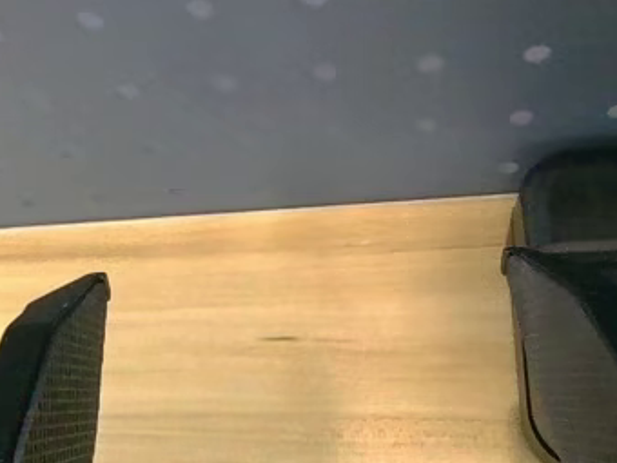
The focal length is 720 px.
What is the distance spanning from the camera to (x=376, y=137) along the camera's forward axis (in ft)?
0.80

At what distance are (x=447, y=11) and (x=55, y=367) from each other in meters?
0.15

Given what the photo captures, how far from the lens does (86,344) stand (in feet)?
0.37

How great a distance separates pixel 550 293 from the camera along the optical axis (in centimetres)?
11.4

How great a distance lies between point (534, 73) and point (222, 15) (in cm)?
9.5

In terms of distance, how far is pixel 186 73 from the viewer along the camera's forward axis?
0.21m

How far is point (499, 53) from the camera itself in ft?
0.69

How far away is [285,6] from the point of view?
0.19m

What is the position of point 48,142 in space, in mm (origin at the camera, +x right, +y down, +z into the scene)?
(-90, -31, 241)

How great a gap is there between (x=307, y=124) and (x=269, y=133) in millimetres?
13

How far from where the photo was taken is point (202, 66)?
8.39 inches

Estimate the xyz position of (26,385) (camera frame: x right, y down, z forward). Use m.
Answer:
(-0.036, 0.020, 0.089)

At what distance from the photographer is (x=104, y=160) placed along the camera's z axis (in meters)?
0.25

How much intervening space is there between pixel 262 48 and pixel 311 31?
0.050 feet

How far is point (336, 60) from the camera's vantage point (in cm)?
21.2

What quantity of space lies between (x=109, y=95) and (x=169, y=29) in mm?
36

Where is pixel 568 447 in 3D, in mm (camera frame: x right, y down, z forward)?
(39, 32, 107)

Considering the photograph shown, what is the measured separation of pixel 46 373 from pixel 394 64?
0.499 ft
